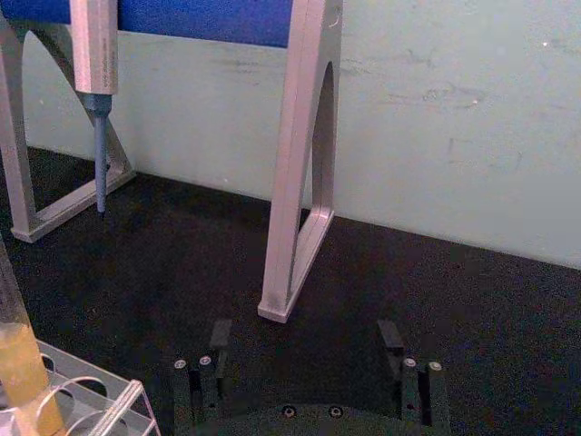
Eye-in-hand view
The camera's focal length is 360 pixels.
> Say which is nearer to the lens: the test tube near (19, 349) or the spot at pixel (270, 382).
the test tube near (19, 349)
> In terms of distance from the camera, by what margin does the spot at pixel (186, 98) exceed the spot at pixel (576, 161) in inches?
4.0 inches
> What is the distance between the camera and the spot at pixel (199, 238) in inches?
15.2 inches
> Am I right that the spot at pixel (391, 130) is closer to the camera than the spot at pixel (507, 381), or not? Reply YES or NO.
NO
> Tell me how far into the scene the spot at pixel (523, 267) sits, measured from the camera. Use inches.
14.3 inches
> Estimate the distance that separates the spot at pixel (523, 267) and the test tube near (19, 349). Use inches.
16.4 inches
